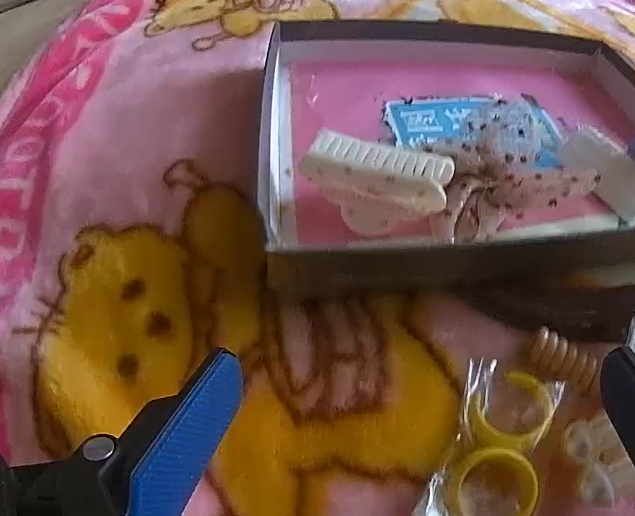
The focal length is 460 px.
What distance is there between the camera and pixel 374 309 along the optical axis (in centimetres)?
21.9

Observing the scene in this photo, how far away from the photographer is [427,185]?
0.679 feet

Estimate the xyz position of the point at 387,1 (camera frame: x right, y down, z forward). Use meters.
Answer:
(0.064, -0.271, 0.430)

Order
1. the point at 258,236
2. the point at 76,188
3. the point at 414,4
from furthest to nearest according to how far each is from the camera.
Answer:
the point at 414,4, the point at 76,188, the point at 258,236

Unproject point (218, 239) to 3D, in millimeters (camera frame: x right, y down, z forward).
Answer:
(-52, -9, 237)

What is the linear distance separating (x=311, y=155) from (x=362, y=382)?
0.364ft

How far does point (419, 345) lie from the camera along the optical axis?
0.675 feet

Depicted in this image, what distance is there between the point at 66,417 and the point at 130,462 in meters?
0.12

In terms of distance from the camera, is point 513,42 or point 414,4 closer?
point 513,42

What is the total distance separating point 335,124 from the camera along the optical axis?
0.30m

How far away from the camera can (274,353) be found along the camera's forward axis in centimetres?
20.1

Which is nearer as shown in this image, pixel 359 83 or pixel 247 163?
pixel 247 163

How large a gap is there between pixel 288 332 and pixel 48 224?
0.568ft

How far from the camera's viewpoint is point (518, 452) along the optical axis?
160 mm

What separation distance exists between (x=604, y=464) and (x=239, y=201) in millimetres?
222

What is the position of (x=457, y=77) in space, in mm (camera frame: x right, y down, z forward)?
(110, -147, 339)

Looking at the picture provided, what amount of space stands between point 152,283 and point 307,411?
0.10m

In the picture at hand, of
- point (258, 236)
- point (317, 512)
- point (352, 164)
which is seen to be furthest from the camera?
point (258, 236)

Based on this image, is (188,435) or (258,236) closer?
(188,435)

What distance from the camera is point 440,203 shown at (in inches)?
8.24

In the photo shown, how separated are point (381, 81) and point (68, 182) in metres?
0.24

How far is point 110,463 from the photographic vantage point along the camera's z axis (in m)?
0.07

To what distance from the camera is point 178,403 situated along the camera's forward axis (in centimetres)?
9.3
